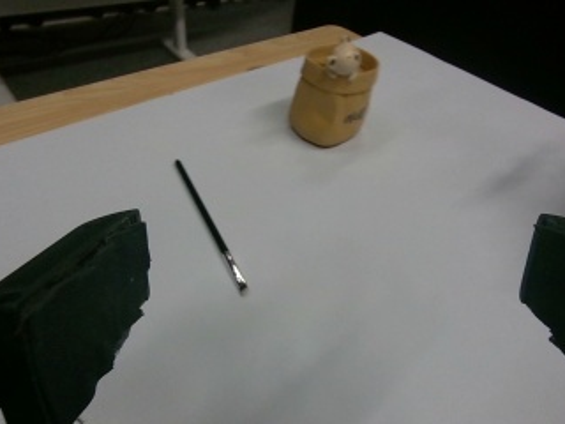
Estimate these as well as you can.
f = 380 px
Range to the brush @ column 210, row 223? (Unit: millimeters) around 296 millimetres
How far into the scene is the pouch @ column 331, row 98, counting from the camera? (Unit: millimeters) around 352 millimetres
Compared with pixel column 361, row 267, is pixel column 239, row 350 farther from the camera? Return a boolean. false
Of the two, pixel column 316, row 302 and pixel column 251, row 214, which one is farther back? pixel column 251, row 214
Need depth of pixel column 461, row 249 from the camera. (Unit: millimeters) around 313 millimetres
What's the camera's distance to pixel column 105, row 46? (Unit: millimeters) around 1807 millimetres
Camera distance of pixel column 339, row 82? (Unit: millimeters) around 340 millimetres
